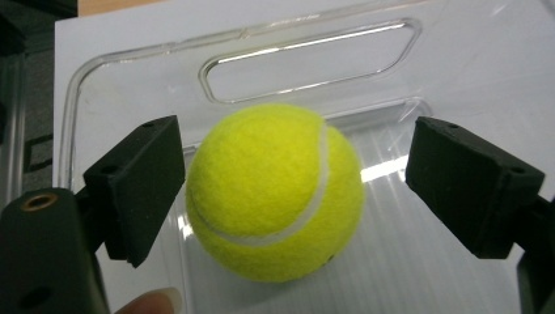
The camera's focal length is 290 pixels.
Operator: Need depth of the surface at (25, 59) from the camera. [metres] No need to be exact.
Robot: Roughly 1.02 m.
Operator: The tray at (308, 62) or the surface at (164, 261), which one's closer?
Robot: The nearer one is the surface at (164, 261).
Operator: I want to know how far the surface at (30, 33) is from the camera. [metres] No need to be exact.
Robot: Depth: 1.06 m.
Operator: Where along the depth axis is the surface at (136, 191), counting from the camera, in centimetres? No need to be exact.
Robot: About 7 cm.
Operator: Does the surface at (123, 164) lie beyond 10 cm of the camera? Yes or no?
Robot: no
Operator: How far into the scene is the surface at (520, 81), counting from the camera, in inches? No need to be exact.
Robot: Roughly 6 in.
